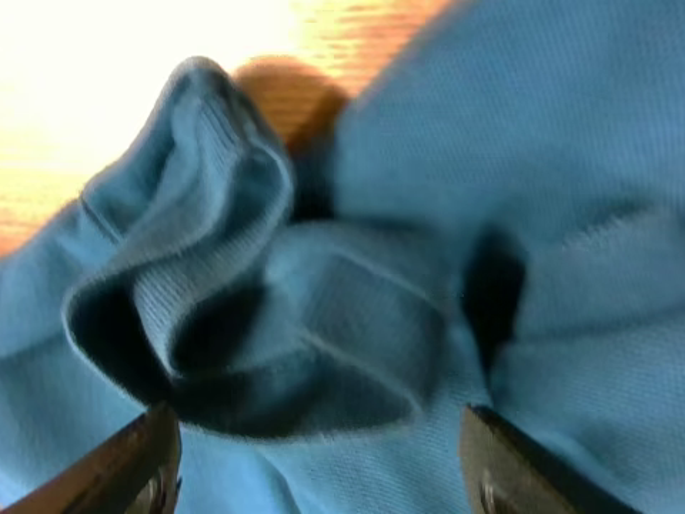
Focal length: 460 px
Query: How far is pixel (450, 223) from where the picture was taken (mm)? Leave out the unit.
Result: 122
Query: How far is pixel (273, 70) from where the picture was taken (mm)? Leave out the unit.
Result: 137
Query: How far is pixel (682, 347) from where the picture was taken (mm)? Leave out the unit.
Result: 95
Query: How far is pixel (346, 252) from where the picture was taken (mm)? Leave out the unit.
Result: 116
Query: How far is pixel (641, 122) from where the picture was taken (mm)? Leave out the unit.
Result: 98
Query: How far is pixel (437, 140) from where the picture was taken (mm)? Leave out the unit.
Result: 112
